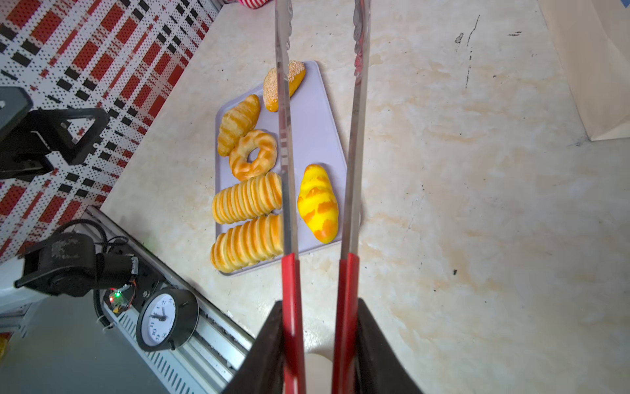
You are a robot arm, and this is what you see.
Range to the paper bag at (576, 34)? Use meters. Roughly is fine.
0.27 m

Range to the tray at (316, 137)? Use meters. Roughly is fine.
0.41 m

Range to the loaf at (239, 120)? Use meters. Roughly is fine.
0.45 m

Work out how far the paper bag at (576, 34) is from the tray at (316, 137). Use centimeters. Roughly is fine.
36 cm

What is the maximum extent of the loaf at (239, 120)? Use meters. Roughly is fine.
0.13 m

